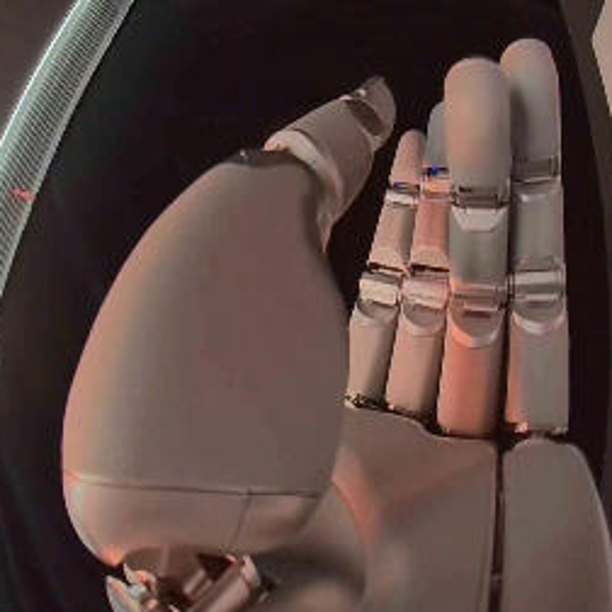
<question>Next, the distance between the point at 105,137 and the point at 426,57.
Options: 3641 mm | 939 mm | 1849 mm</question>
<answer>939 mm</answer>
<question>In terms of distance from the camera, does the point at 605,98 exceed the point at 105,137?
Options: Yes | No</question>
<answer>No</answer>
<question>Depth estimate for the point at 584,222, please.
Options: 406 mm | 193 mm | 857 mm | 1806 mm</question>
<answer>406 mm</answer>
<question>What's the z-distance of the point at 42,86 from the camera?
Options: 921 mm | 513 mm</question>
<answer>921 mm</answer>
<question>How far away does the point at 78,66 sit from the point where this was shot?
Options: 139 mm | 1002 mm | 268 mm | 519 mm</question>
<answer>1002 mm</answer>
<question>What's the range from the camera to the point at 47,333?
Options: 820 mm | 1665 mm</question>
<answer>820 mm</answer>
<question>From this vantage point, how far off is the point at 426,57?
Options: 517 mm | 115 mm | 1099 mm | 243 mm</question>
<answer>517 mm</answer>
